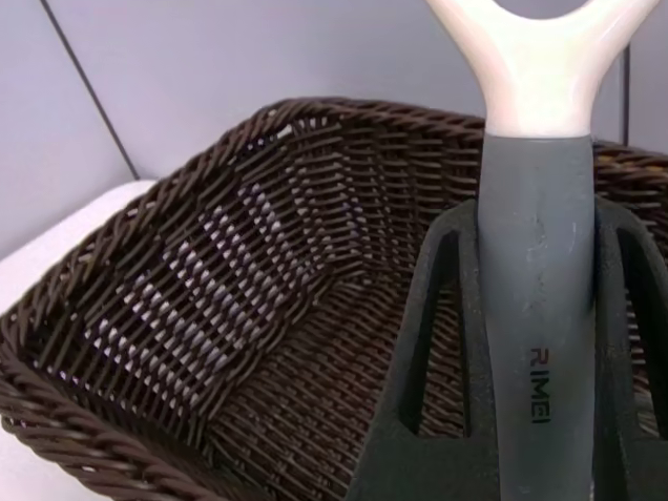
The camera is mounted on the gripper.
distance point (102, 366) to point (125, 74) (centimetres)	25.4
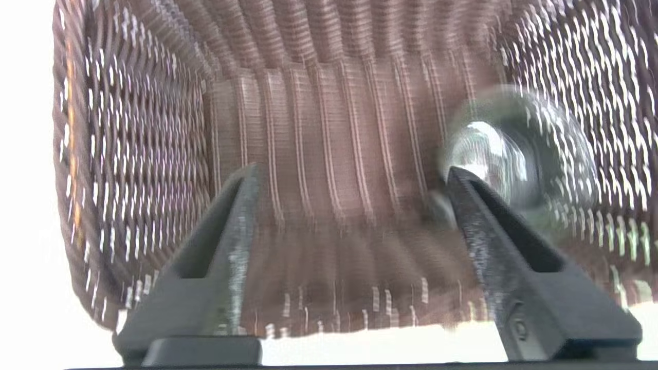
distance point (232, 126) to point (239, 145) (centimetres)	1.6
